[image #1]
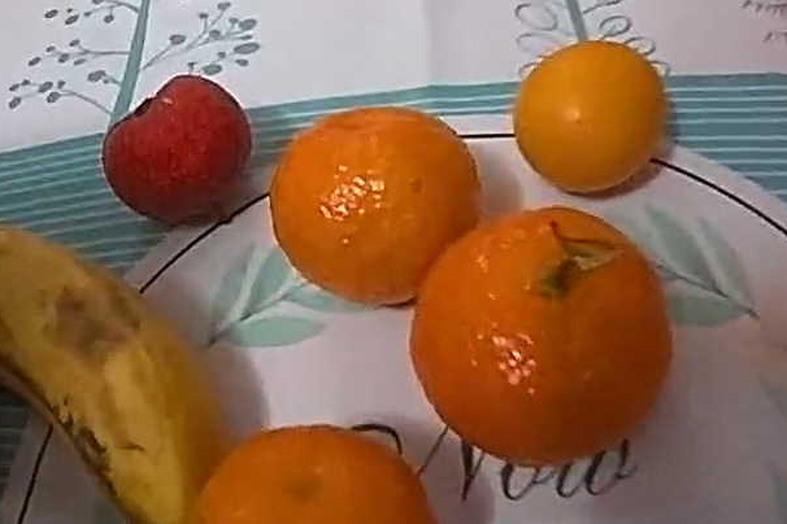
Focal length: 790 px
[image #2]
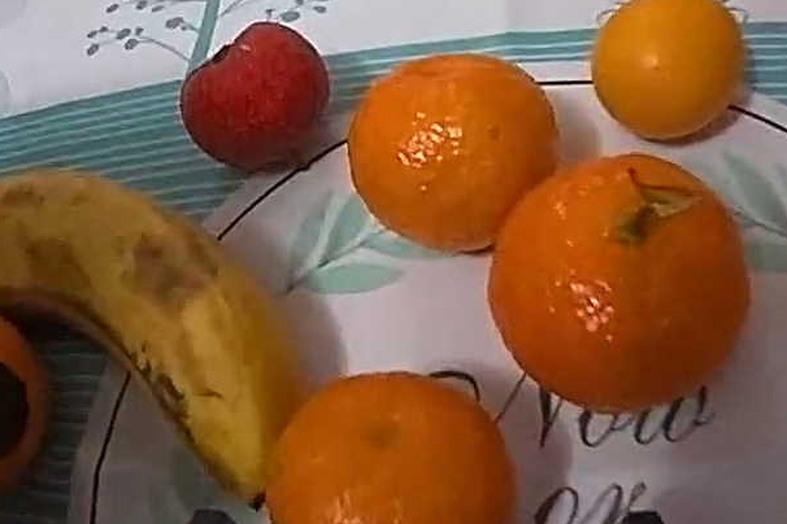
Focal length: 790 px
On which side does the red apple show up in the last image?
Left
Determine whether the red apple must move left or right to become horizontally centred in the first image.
Right
